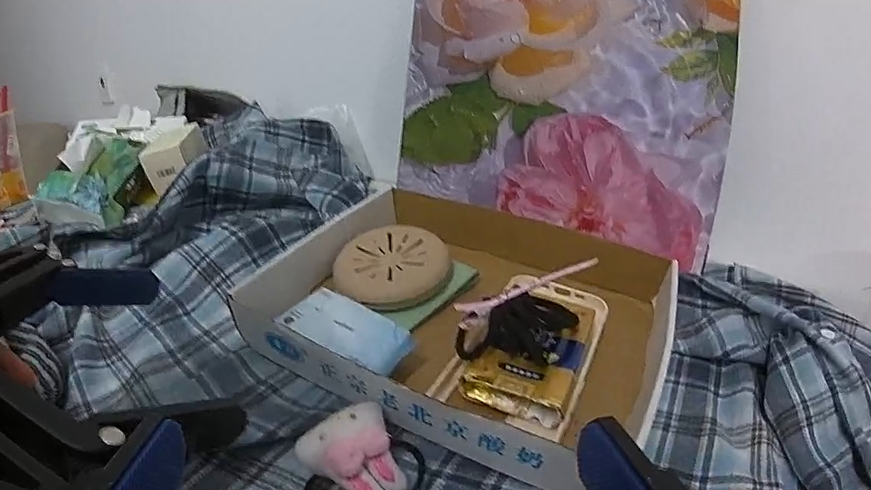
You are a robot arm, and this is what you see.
> Estimate how far the round tan slotted disc seen at [393, 267] lies from the cardboard box seen at [495, 243] in the physical scene.
(1) 175 mm
(2) 90 mm
2
> Work out whether the rose-print board seen at [571, 91] or the blue tissue pack seen at [325, 319] is the more distant one.
(1) the blue tissue pack
(2) the rose-print board
2
> How wide is the round tan slotted disc seen at [393, 267], for grasping purposes?
(1) 29 mm
(2) 133 mm
(3) 48 mm
(4) 80 mm
4
